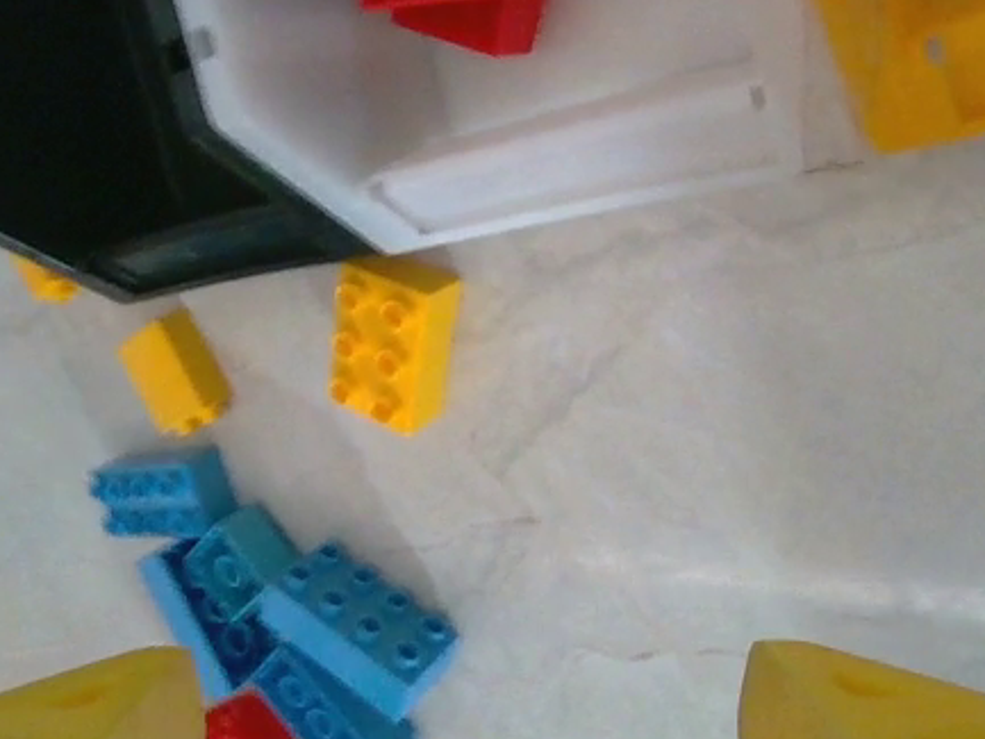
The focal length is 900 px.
The yellow brick located at (396, 303) — left of the gripper or not?
(A) Yes
(B) No
-> A
How far off is the yellow brick located at (396, 303) from whoever took this picture?
(A) 25.7 centimeters
(B) 3.8 centimeters
(C) 13.5 centimeters
(D) 7.2 centimeters
-> A
